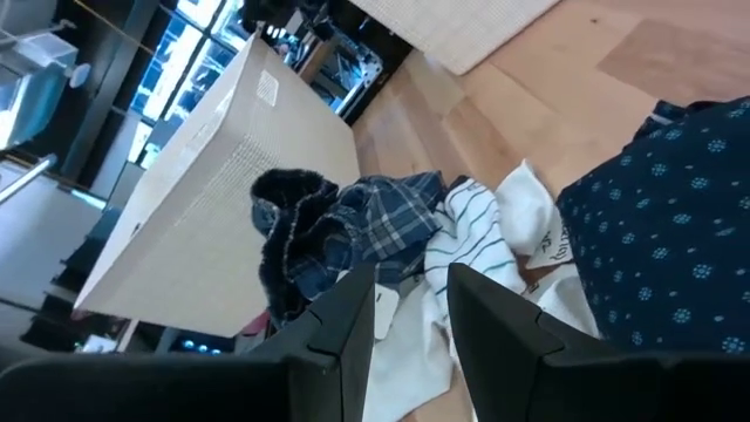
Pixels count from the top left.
how far ahead of the gripper tips is the dotted cloth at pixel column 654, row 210 along its axis
(Unit: cm) Answer: 4.2 cm
how far ahead of the gripper tips is the blue plaid shirt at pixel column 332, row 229 along its axis
(Unit: cm) Answer: 18.2 cm
Is the gripper lined up with the blue plaid shirt to within 3 cm? (Y/N) Answer: N
If I wanted my jaws lined up with the dotted cloth, how far would I slide sideways in cm? Answer: right 9.7 cm
